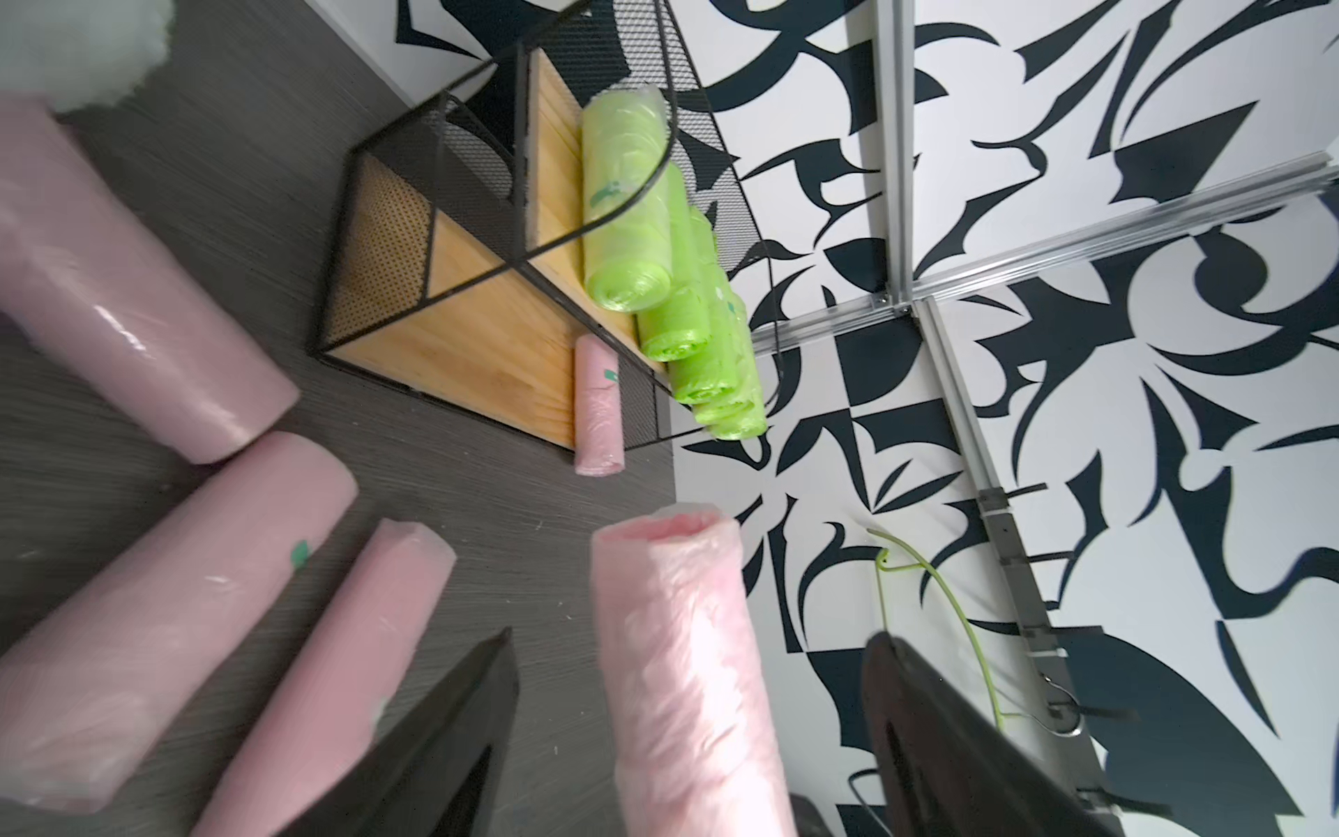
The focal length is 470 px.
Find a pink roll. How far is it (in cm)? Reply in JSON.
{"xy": [699, 777], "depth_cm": 13.7}
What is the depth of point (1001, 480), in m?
0.66
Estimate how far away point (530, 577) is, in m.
0.42
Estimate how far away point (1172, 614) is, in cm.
55.1
